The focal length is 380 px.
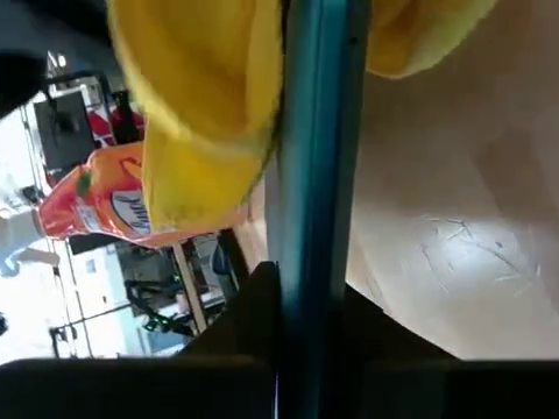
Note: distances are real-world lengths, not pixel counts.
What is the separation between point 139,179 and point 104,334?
10.546 feet

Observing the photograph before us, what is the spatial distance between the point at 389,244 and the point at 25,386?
6.54 inches

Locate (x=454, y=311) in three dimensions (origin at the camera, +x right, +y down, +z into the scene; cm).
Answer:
(6.8, 4.0, 15.1)

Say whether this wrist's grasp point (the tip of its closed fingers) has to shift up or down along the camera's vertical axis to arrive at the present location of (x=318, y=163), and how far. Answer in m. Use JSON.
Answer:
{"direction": "up", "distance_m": 0.028}

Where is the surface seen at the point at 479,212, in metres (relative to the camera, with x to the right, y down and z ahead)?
(0.065, 0.001, 0.126)

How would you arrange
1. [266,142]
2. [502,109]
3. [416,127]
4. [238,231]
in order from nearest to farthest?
[266,142], [502,109], [416,127], [238,231]

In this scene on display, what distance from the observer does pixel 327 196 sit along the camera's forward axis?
2.52 inches

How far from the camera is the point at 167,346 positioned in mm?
3117

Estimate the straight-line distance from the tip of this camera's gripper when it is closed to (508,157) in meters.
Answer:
0.071

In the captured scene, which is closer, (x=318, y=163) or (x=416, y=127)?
(x=318, y=163)

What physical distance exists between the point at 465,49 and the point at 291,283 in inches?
3.61

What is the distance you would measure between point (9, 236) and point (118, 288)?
3.080 metres

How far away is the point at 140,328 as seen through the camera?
10.216 feet

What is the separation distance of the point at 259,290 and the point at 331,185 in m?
0.033

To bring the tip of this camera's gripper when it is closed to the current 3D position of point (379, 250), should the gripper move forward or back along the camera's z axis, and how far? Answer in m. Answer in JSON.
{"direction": "forward", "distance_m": 0.082}

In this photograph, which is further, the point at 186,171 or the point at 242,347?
the point at 186,171

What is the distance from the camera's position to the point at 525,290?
0.387 ft

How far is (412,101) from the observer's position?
0.140m

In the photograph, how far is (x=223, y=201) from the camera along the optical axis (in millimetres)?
91

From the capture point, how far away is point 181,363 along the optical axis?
3.4cm

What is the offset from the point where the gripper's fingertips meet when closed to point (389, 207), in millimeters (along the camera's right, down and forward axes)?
(46, -21, 62)

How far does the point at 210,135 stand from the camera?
80 millimetres

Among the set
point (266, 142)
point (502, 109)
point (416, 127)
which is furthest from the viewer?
point (416, 127)

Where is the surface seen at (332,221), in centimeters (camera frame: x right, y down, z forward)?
(0.9, 0.2, 6.5)

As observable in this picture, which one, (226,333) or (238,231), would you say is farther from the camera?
(238,231)

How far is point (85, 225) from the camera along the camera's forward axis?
1.163 ft
